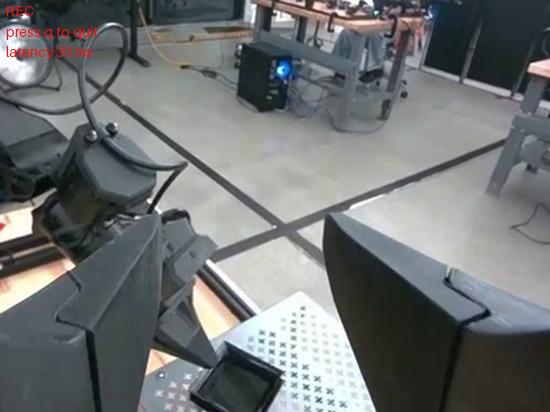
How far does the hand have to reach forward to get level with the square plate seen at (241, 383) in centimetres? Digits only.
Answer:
21.2
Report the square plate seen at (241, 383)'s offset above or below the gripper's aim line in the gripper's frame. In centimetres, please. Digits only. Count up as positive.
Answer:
-27.5
